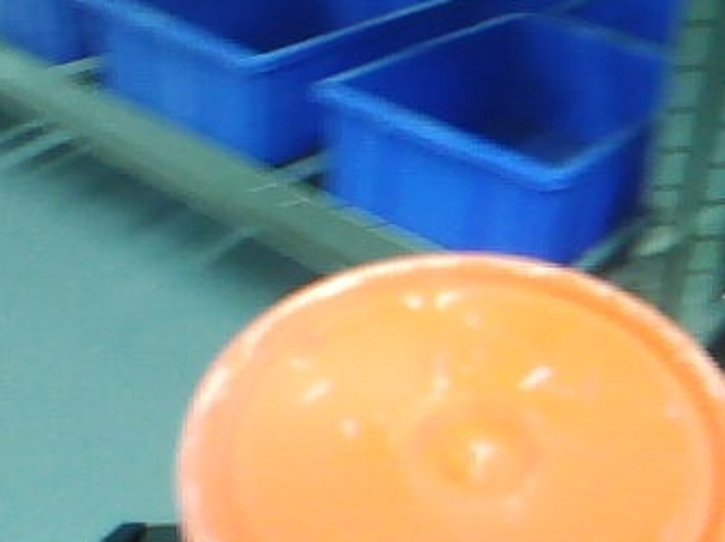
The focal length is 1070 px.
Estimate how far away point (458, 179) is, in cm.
125.9
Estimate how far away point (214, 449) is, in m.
0.097
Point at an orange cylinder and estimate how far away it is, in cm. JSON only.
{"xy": [473, 477], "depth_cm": 9.4}
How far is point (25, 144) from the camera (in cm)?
208.6
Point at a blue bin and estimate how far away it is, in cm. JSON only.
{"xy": [220, 46], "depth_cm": 140.7}
